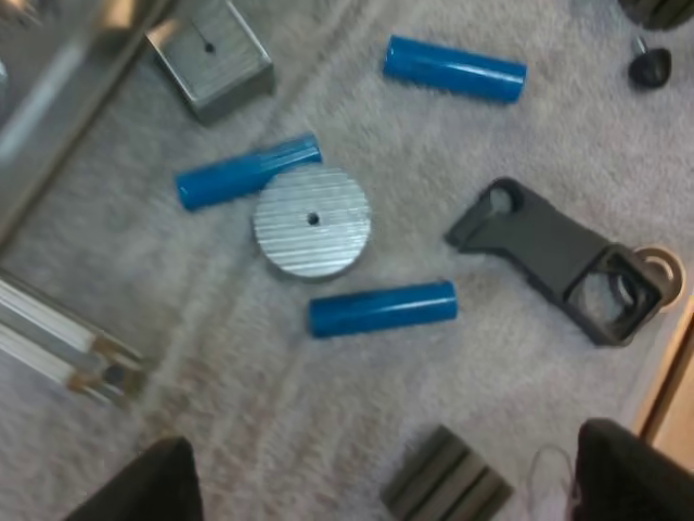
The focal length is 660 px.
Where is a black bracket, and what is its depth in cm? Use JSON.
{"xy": [564, 262], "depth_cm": 29.5}
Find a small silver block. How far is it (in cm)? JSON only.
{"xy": [211, 55], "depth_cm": 28.6}
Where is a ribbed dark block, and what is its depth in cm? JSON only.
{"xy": [445, 490], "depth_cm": 26.1}
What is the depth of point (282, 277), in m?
0.303
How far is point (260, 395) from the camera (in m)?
0.296
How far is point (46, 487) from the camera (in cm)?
28.8
